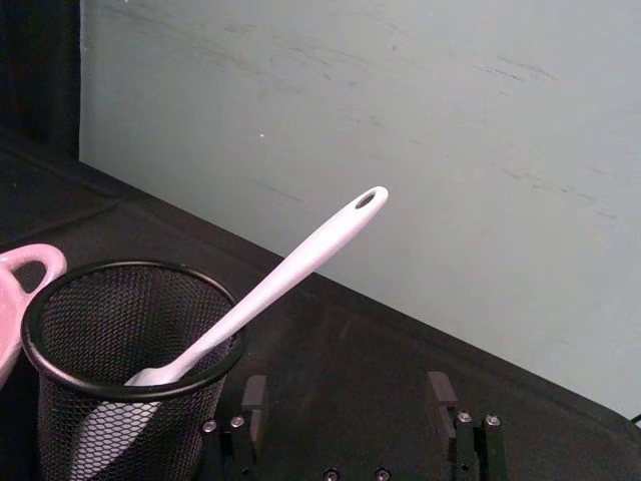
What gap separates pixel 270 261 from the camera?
1.414 ft

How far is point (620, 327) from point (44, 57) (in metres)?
1.152

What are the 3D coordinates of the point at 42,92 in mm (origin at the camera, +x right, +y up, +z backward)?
(-543, 291, -765)

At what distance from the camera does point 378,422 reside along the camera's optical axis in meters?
0.298

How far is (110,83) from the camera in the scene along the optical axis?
2.630 ft

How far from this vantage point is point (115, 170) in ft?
2.871

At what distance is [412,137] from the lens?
65.9 cm

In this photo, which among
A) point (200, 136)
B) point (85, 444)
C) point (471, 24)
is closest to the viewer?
point (85, 444)

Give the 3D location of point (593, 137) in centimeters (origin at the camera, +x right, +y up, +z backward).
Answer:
(40.8, 15.5, -58.3)

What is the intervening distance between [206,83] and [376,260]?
0.461 metres

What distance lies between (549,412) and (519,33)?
1.664ft

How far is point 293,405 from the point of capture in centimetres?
28.8

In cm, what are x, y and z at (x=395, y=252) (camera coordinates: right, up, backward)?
(14.1, -2.0, -74.3)

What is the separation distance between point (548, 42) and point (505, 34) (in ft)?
0.197

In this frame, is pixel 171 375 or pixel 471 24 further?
pixel 471 24

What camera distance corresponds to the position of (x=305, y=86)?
2.237 ft

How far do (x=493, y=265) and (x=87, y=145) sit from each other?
883 millimetres

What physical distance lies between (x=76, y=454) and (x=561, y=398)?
0.402 meters

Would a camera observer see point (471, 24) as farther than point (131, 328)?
Yes

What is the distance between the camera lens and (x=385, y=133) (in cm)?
67.0

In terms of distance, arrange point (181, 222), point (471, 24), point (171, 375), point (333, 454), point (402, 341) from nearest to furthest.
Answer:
1. point (171, 375)
2. point (333, 454)
3. point (402, 341)
4. point (181, 222)
5. point (471, 24)

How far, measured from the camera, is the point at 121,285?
0.665ft

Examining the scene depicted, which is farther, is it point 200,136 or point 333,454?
point 200,136
